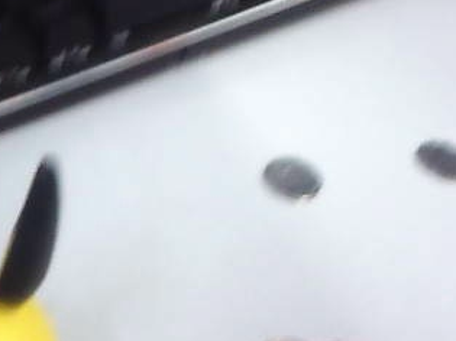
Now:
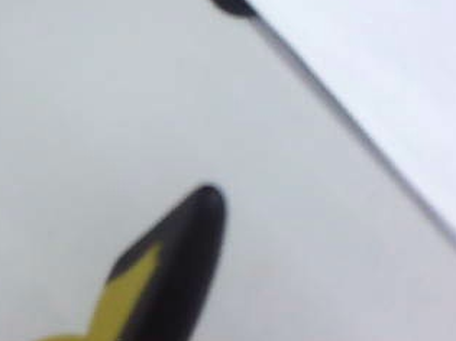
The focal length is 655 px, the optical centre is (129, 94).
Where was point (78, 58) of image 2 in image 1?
out of view
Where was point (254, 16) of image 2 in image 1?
out of view
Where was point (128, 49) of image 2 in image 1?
out of view
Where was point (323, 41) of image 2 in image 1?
out of view
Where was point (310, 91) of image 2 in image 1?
out of view
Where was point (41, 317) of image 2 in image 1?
out of view
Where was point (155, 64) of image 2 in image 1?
out of view
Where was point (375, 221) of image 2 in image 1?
out of view
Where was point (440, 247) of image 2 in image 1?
out of view
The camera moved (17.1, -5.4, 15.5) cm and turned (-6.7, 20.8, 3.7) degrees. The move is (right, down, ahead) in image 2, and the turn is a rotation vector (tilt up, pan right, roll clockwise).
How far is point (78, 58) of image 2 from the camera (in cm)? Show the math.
Same point in image 1: out of view, so can't triangulate
Depth by eye ≈ 20.7 cm
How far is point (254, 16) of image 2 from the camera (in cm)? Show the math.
Same point in image 1: out of view, so can't triangulate
Depth by eye ≈ 25.1 cm
